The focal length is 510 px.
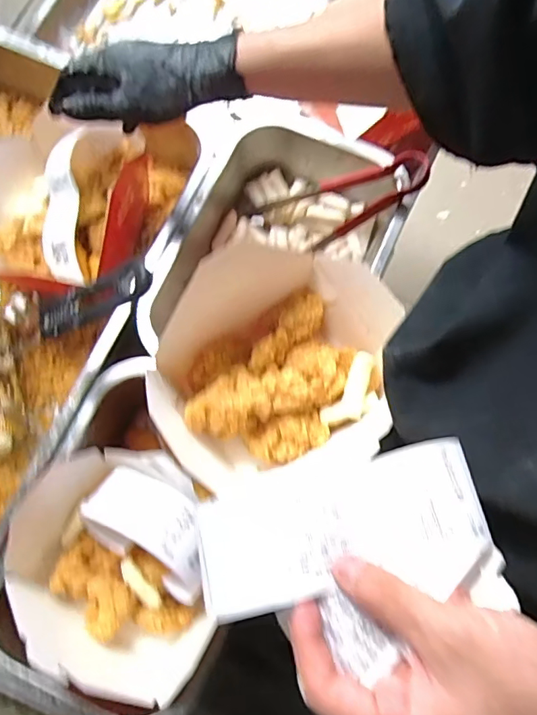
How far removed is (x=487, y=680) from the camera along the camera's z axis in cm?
20.0

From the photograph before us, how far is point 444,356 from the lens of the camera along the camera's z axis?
322 mm

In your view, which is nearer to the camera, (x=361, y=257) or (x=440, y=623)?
(x=440, y=623)

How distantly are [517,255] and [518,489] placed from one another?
5.46 inches

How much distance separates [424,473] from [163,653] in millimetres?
366

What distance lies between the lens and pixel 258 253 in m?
0.408

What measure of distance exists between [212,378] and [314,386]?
0.094 meters

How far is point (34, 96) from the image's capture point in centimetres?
66.9

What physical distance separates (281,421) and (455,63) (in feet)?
0.919

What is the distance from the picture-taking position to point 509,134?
37.0cm

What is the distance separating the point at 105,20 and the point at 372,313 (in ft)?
2.276

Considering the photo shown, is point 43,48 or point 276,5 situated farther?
point 276,5

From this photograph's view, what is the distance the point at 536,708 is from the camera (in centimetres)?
19.7

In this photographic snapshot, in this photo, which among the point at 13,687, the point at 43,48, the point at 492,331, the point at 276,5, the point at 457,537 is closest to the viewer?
the point at 457,537

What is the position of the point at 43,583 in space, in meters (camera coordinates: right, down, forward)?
(-0.225, 0.227, 0.488)

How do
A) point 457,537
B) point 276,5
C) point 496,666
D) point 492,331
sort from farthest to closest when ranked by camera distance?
1. point 276,5
2. point 492,331
3. point 457,537
4. point 496,666

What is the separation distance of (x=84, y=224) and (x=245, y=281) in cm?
24.1

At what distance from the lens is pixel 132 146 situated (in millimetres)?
558

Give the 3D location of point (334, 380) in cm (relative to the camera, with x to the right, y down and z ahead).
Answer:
(5.6, 2.1, 43.8)

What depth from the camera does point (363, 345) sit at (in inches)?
18.47

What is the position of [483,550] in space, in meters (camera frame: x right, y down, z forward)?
(0.108, 0.097, 0.255)

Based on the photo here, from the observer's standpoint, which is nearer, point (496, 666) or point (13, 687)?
point (496, 666)

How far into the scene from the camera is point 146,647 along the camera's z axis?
49.0cm
